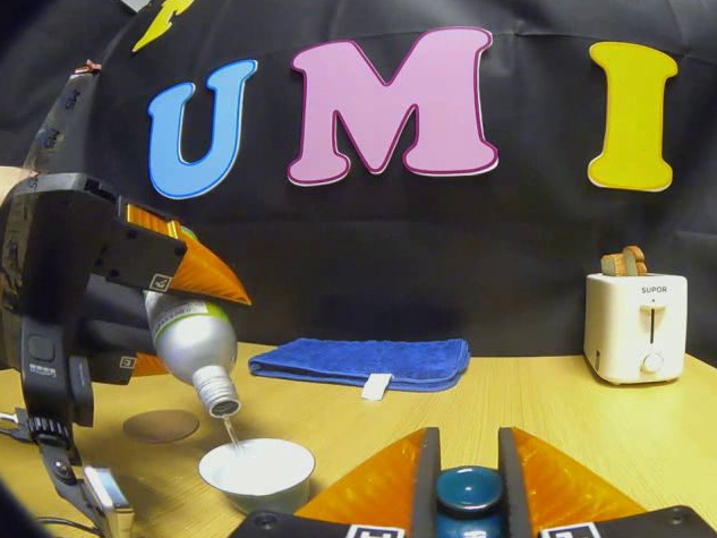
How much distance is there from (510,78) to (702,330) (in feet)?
2.014

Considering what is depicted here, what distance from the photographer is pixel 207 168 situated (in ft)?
2.324

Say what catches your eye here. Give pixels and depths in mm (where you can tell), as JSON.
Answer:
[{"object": "lid", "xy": [468, 517], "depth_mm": 82}, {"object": "cup", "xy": [257, 471]}]

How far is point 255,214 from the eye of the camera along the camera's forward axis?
711 mm

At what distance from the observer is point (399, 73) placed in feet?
1.806

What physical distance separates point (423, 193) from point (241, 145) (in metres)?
0.396

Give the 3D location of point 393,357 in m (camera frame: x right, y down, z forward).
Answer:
(0.054, 0.166, 0.583)

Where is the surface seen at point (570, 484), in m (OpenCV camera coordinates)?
(0.057, 0.074, 0.076)

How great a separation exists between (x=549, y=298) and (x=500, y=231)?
0.536 feet

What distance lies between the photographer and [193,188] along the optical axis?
28.64 inches

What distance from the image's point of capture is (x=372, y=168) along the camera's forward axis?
24.01 inches

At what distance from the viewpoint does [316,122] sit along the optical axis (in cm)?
62.3

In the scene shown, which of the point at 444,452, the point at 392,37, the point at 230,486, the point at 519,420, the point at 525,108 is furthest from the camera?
the point at 392,37

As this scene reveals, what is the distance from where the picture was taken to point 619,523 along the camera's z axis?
0.045 m

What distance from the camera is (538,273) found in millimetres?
560

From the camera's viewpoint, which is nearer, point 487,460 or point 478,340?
point 487,460

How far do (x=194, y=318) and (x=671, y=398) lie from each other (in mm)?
516
